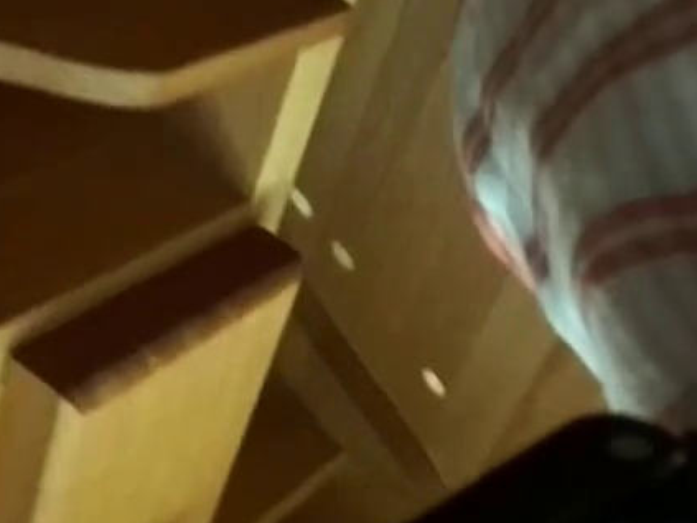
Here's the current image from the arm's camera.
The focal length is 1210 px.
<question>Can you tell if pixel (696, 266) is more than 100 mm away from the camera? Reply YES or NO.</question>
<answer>YES</answer>
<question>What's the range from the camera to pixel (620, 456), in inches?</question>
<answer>About 4.6 in</answer>
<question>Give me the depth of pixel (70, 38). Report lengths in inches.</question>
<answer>About 10.6 in</answer>
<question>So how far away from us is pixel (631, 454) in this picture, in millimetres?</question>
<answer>About 116 mm</answer>
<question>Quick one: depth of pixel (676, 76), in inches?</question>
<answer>About 6.2 in</answer>
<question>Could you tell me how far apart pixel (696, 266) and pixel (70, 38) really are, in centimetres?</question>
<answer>About 15.9 cm</answer>
